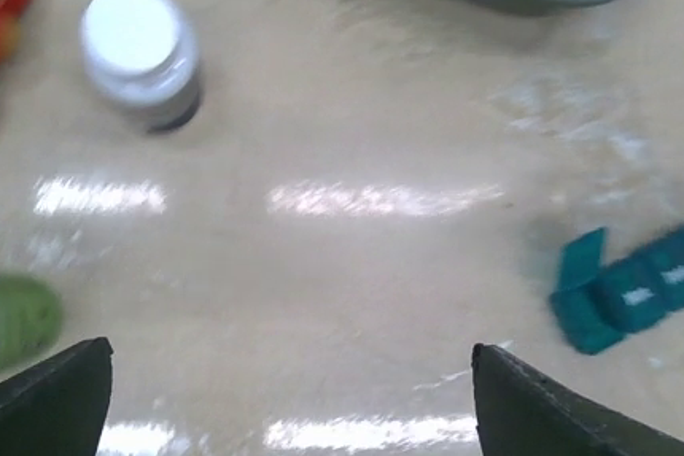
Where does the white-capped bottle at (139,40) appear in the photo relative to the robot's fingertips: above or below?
above
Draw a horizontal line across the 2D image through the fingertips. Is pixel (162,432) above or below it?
below
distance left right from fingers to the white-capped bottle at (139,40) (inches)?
left by 2.6 inches
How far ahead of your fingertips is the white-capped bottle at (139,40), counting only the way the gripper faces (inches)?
approx. 6.1 inches
